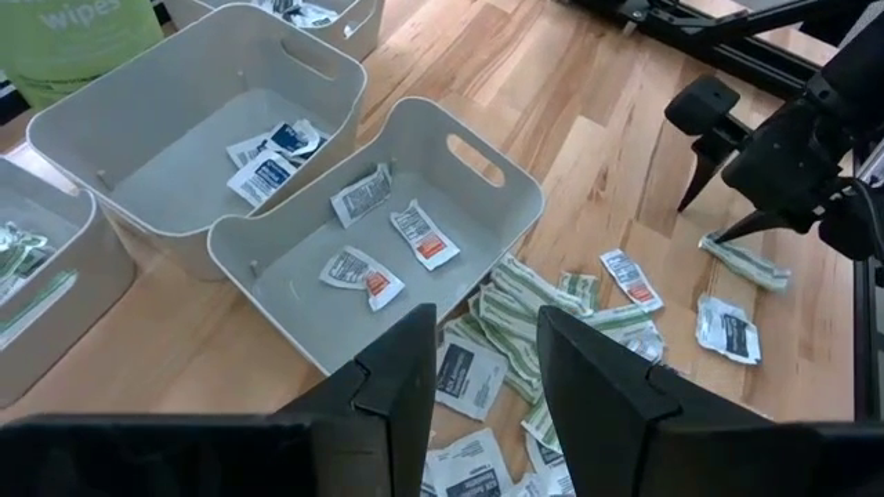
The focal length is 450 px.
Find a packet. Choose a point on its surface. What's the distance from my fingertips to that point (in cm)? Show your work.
Where the fingertips would meet: at (486, 330), depth ≈ 11.0 cm
Packet: at (434, 249), depth ≈ 36.5 cm
Forward = object depth − fingertip depth = 36.5 − 11.0 = 25.5 cm
Right of the fingertips ≈ -1.9 cm
Down from the fingertips ≈ -2.1 cm
Straight-line distance = √(forward² + right² + down²) = √(25.5² + (-1.9)² + (-2.1)²) = 25.7 cm
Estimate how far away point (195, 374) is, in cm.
29.5
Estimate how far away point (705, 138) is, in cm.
38.2
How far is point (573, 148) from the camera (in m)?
0.459
